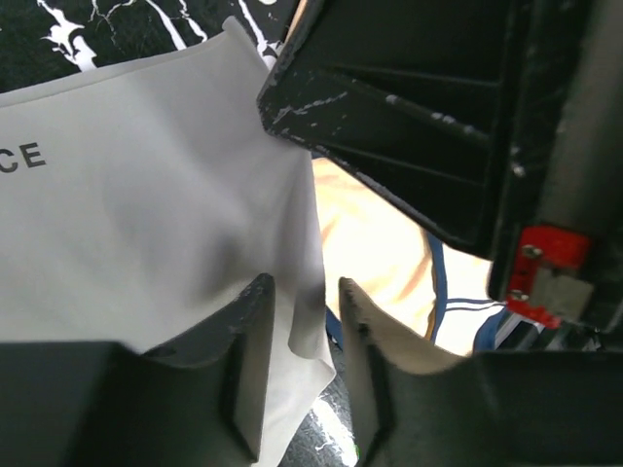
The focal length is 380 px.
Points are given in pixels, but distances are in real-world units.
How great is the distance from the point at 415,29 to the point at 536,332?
0.928 ft

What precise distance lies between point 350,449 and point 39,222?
0.188 meters

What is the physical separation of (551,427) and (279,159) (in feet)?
0.472

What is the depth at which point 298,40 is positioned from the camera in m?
0.086

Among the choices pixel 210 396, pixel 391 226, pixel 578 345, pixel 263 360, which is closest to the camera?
pixel 210 396

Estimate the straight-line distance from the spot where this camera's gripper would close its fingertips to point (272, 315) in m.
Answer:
0.019

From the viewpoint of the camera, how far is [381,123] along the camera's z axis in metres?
0.085

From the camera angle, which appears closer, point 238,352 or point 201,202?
point 238,352

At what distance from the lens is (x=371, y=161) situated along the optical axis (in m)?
0.094

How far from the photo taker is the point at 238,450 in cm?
8.8

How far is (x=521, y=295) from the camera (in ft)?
0.187

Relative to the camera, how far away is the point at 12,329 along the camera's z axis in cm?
13.4

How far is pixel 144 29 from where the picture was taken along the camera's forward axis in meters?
0.145

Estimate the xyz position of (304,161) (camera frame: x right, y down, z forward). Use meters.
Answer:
(-0.004, -0.032, 0.161)

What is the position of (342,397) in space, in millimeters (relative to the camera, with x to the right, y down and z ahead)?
(16, 87, 205)

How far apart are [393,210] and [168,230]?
11.5 cm

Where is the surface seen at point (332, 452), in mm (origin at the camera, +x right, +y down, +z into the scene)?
(11, 118, 205)

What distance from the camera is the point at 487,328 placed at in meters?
0.257

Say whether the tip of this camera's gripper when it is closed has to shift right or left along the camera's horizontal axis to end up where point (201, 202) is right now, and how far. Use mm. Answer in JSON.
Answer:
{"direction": "left", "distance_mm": 45}

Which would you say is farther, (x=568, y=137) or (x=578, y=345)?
(x=578, y=345)

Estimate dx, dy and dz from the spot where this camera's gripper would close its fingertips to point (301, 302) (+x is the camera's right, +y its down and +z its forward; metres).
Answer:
(-0.003, 0.008, 0.012)

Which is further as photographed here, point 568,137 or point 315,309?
point 315,309

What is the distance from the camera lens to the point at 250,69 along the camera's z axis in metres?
0.160

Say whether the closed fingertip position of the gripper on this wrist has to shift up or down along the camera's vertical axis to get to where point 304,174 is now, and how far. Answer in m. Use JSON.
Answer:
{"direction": "up", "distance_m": 0.046}

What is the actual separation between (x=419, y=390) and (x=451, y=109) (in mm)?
47

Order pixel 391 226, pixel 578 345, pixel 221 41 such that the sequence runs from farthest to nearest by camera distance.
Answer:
pixel 578 345
pixel 391 226
pixel 221 41

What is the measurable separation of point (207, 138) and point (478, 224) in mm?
120
